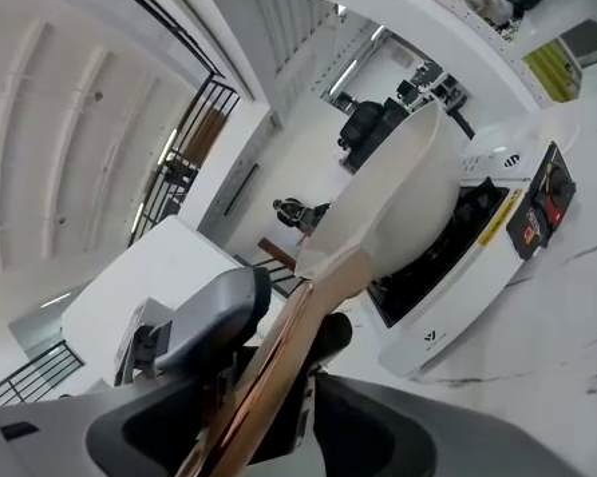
[request] is the camera less than 9 meters away from the surface at x=109, y=233
Write 1 for yes and 0 for no.
[reply] 1
[request] How do the surface at x=84, y=251 and the surface at x=89, y=365 compare, which is closer to the camera?
[reply] the surface at x=89, y=365
[request] I want to know how far the surface at x=163, y=142 is from the camera. Report lengths in meters. Roughly is fine.
[reply] 5.3 meters
[request] does the surface at x=246, y=154 sit further than 7.7 meters away from the lens
Write 1 for yes and 0 for no.
[reply] 0
